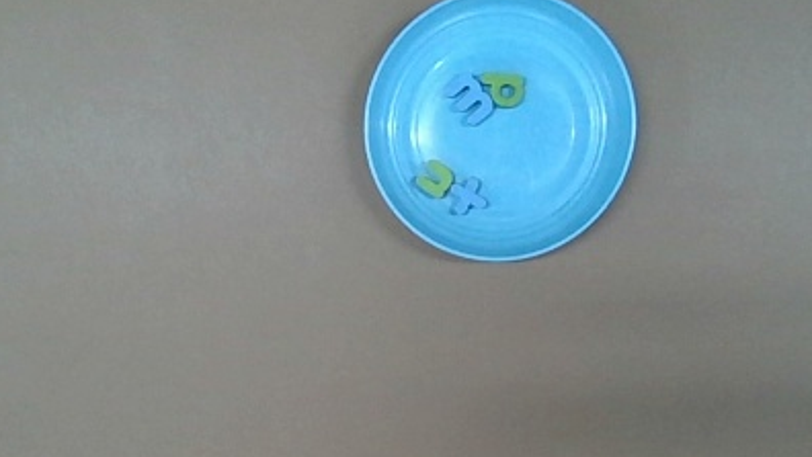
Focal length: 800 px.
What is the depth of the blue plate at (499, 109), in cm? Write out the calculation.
True size ~ 19.8 cm
Edges: (366, 125), (634, 125)
Size in pixels = 634 - 366 = 268 px
Distance = focal length * true size / size in pixels = 800 * 19.8 / 268 = 59.1 cm
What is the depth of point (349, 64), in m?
0.61
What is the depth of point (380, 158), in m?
0.60
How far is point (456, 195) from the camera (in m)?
0.61
